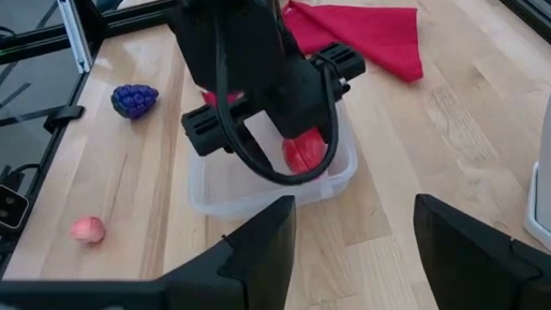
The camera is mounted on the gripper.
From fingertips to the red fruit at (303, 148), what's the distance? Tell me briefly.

26.2 centimeters.

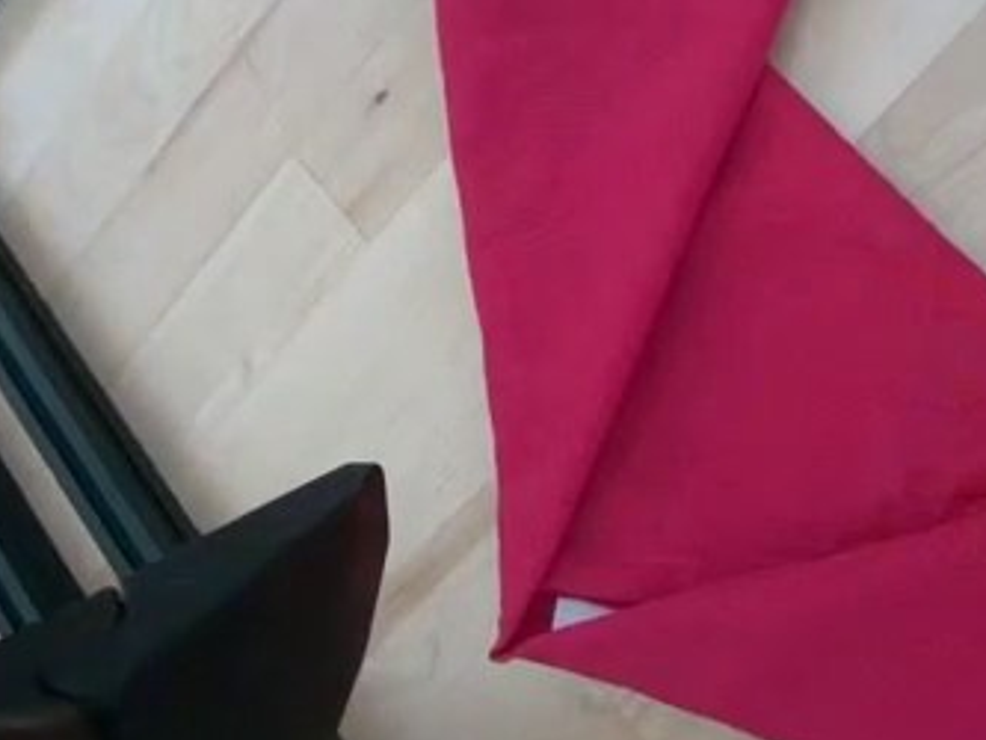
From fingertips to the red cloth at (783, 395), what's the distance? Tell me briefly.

14.4 centimeters.

